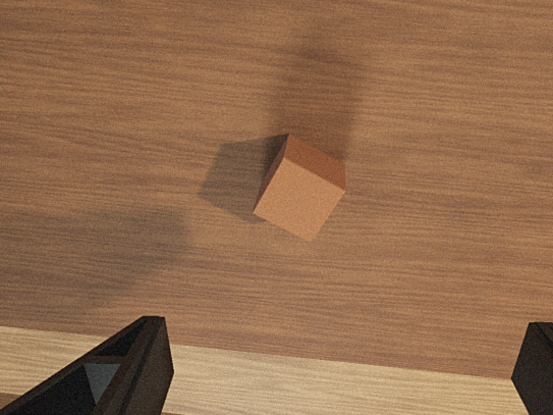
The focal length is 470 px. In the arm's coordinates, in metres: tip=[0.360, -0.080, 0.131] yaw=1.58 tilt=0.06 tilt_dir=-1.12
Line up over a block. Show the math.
Block: pixel (300, 189)
Spot straight below the gripper: (338, 174)
Error right in the picture ≈ -0.014 m
Error up in the picture ≈ 0.005 m (measured in the arm's xy plane; from this camera angle, the point appears below the landing spot)
Picture right, in the arm's axes = (cos(yaw), sin(yaw)) = (cos(1.58), sin(1.58)) = (-0.009, 1.000)
Picture up, in the arm's axes = (-sin(yaw), cos(yaw)) = (-1.000, -0.009)
Move = error right · picture right + error up · picture up = -0.014 · (-0.009, 1.000) + 0.005 · (-1.000, -0.009) = (-0.005, -0.014) m
New position = tip + move = (0.360, -0.080) + (-0.005, -0.014) = (0.355, -0.094) m
Distance to move = √((-0.005)² + (-0.014)²) = 0.015 m
Lined up before moving (within 0.02 m)? 0.015 < 0.02, so yes
